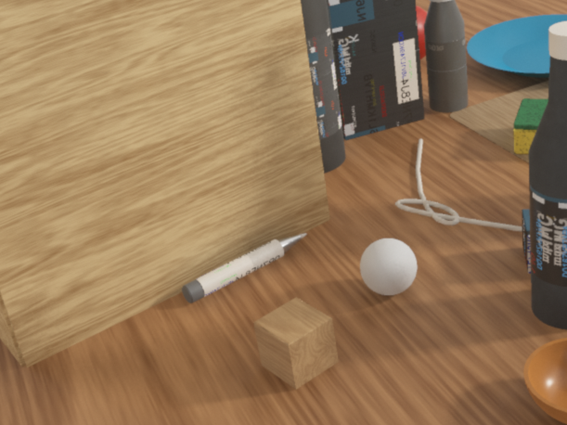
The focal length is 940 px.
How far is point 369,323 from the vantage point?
763mm

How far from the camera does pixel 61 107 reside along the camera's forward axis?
2.351 feet

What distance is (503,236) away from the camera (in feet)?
2.778

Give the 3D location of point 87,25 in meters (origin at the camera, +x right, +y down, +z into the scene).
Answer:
(-0.147, -0.140, 0.706)

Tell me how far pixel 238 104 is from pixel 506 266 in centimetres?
26.8

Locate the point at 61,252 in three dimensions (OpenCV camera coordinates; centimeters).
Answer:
(-17.8, 3.2, 76.0)

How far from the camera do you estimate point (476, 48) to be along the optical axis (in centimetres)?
119.8

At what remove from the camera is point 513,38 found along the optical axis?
1236 mm

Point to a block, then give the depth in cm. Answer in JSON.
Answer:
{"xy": [296, 342], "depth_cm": 68.9}

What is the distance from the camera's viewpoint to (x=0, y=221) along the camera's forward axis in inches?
28.35

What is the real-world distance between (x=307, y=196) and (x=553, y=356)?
0.302 meters

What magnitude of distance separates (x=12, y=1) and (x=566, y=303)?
462 millimetres

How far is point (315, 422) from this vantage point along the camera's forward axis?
2.204ft

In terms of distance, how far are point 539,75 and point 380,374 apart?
0.559 m

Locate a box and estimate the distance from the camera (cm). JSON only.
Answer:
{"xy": [375, 48], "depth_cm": 102.4}

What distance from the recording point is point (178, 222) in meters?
0.814
